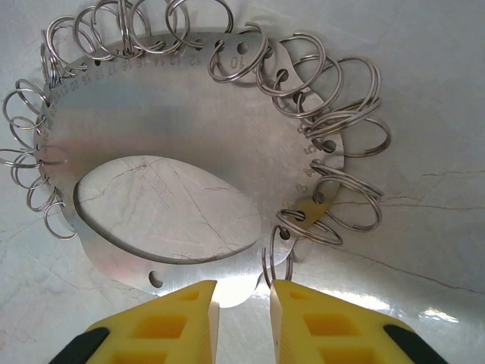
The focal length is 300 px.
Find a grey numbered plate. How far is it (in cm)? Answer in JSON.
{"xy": [145, 105], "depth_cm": 13.2}
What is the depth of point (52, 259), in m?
0.20
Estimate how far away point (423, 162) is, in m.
0.09
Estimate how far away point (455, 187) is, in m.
0.08
